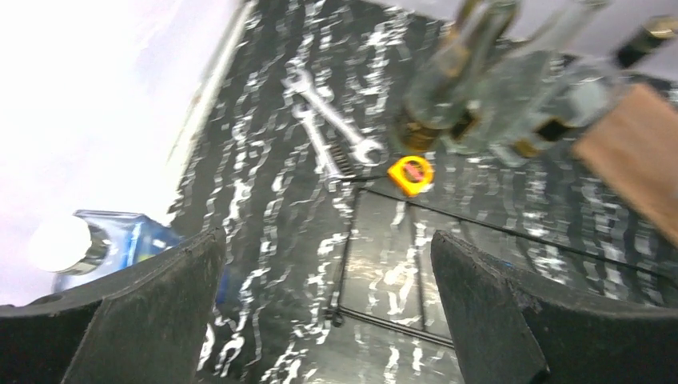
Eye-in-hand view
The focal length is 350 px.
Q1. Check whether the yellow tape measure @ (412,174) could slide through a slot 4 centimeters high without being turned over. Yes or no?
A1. yes

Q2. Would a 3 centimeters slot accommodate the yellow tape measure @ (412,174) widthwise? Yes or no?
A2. no

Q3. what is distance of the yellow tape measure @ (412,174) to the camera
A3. 55.0 centimeters

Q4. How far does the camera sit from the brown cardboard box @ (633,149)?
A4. 60.5 centimeters

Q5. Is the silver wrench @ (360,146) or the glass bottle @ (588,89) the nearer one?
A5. the glass bottle

